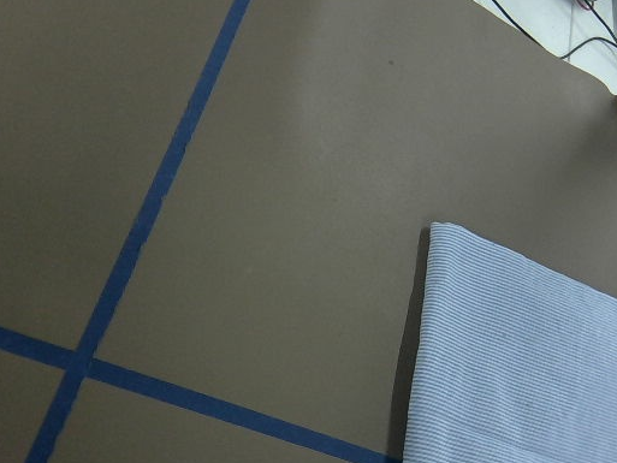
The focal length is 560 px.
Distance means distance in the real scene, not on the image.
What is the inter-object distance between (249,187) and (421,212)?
13.1 centimetres

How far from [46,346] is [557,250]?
0.38 metres

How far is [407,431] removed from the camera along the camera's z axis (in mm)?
338

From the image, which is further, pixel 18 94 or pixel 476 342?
pixel 476 342

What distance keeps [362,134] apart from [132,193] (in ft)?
0.55

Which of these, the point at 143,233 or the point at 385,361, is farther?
the point at 385,361

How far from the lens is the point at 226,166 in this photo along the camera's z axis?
13.67 inches

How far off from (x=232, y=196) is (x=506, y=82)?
28.7 cm

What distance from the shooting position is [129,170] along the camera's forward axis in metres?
0.32

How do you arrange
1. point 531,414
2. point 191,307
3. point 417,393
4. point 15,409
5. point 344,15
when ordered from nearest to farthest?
point 15,409 → point 191,307 → point 417,393 → point 531,414 → point 344,15

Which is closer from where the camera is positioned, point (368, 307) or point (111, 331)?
point (111, 331)

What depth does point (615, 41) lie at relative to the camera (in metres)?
0.78

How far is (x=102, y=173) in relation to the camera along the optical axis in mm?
313

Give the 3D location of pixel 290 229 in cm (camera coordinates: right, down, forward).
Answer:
(-1.1, -0.1, 35.2)

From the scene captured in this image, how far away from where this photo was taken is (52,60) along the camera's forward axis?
0.32m

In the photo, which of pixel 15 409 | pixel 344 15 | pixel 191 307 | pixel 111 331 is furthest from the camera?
pixel 344 15

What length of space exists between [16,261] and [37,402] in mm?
70

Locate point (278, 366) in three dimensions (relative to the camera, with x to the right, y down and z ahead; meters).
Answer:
(-0.017, 0.078, 0.321)

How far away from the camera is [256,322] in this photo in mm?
324

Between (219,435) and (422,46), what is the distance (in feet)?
1.10

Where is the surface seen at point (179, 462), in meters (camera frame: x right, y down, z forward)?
(-0.066, 0.118, 0.283)

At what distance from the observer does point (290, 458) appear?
30.7cm

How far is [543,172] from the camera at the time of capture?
47.5cm
